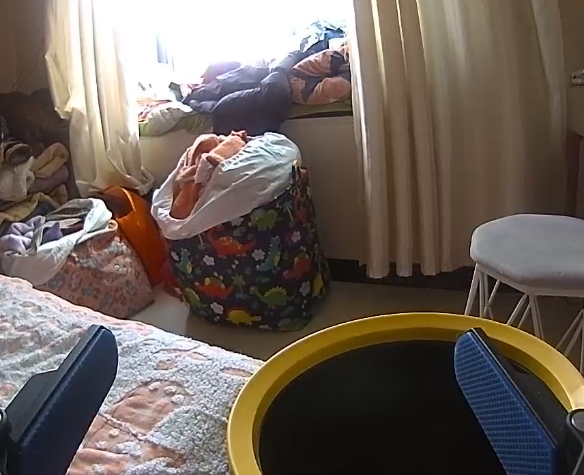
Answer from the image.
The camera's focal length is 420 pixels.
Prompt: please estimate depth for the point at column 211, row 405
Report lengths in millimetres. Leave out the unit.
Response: 343

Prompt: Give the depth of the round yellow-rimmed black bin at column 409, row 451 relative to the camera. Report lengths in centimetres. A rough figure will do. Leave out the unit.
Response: 39

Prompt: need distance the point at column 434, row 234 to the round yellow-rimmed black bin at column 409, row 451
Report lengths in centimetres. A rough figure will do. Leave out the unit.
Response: 99

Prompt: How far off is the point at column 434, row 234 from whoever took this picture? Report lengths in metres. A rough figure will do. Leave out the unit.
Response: 1.29

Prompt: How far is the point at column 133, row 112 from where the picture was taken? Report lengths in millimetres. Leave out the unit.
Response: 1718

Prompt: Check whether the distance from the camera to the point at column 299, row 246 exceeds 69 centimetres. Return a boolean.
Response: true

